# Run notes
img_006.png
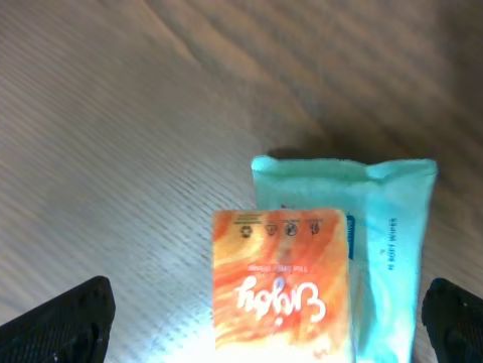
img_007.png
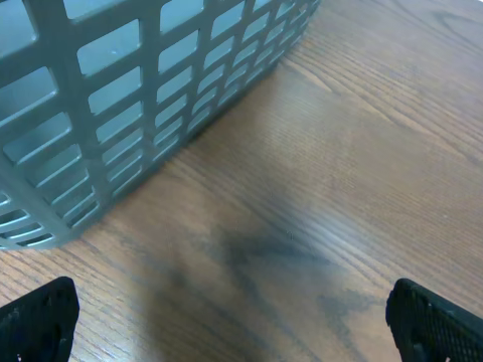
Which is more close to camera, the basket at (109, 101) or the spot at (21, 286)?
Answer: basket at (109, 101)
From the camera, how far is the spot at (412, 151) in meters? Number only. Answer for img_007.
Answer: 0.341
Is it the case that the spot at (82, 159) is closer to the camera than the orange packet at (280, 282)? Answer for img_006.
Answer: No
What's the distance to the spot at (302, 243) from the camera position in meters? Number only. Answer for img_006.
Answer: 0.115
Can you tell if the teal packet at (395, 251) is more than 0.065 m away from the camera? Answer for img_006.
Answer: Yes
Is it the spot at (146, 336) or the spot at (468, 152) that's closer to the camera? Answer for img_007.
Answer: spot at (146, 336)
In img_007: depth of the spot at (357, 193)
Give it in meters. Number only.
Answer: 0.302
